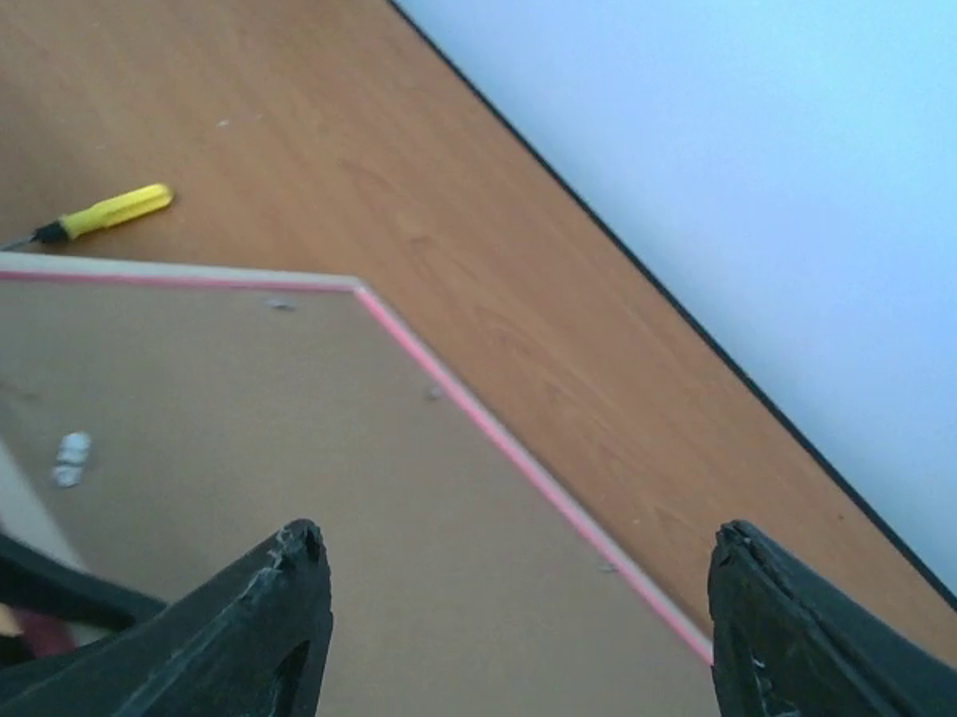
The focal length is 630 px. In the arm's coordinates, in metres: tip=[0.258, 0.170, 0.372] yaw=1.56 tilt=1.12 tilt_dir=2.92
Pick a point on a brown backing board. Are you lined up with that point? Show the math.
Brown backing board: pixel (320, 477)
Where the gripper would land, going straight down: (289, 695)
Error right in the picture ≈ -0.009 m (as if seen from straight overhead; perspective puts the point's pixel right of the landing spot)
Error up in the picture ≈ 0.115 m
Picture right, in the arm's axes = (cos(yaw), sin(yaw)) = (cos(1.56), sin(1.56)) = (0.011, 1.000)
Picture up, in the arm's axes = (-sin(yaw), cos(yaw)) = (-1.000, 0.011)
Move = error right × picture right + error up × picture up = -0.009 × (0.011, 1.000) + 0.115 × (-1.000, 0.011) = (-0.115, -0.008) m
New position = tip + move = (0.258, 0.170) + (-0.115, -0.008) = (0.143, 0.162) m
Length of the move = √((-0.115)² + (-0.008)²) = 0.115 m
Lined up (within 0.02 m)? 0.115 ≥ 0.02, so no
